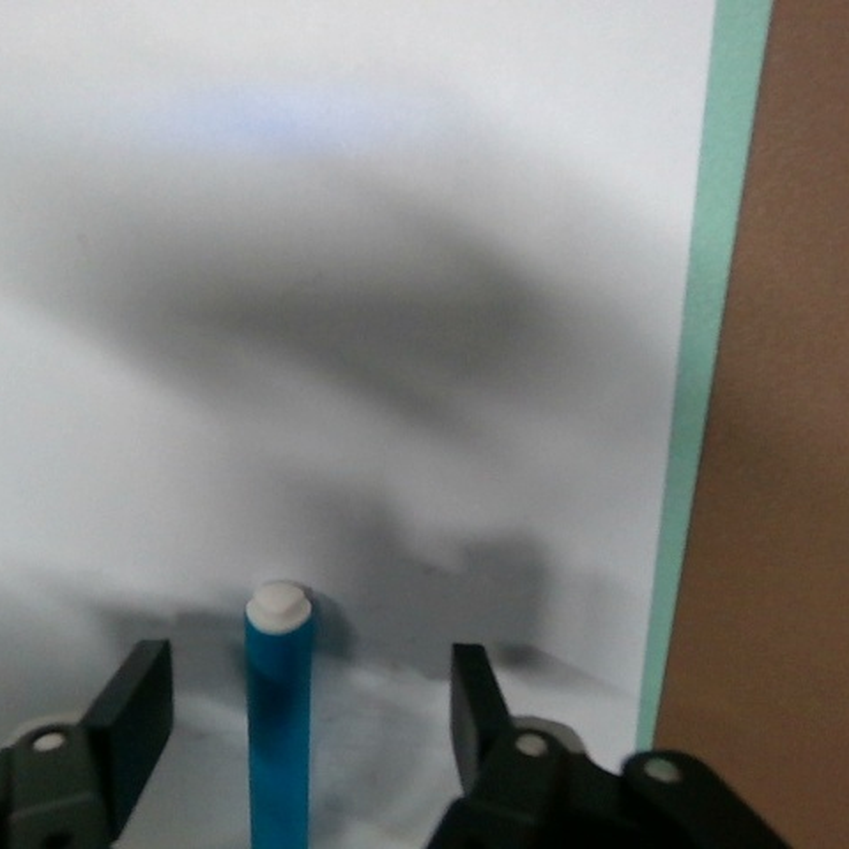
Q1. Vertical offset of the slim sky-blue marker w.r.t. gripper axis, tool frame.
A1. 7 millimeters down

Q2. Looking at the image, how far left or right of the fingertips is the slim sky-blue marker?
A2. 9 millimeters left

